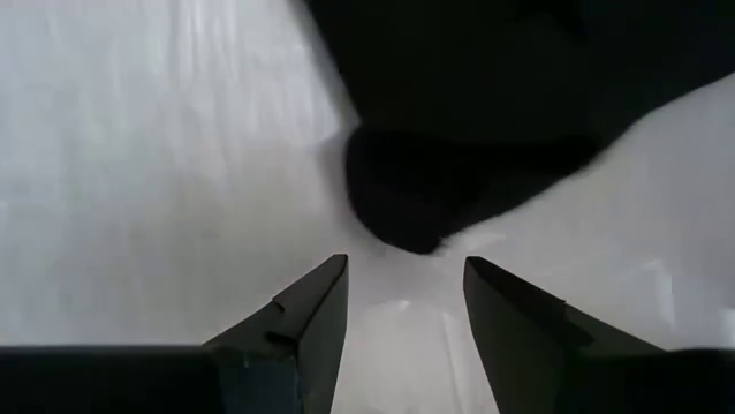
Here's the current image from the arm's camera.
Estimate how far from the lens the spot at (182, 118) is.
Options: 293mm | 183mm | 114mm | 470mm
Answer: 114mm
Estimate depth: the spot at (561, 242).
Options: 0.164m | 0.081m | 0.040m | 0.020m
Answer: 0.164m
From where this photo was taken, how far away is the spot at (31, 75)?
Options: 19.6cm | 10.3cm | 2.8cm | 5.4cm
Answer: 10.3cm
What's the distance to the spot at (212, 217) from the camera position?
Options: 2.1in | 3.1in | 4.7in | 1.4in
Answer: 4.7in
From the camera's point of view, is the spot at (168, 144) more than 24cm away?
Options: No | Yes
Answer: No
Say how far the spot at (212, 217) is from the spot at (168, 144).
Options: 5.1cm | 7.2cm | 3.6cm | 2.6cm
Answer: 2.6cm
